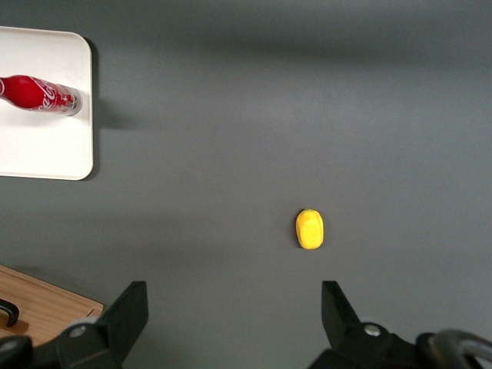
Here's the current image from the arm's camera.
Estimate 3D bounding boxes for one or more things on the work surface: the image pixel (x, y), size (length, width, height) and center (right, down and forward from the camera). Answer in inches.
1. yellow plastic object: [309, 222], [2.9, 1.9, 1.7], [4.8, 3.4, 22.9] in

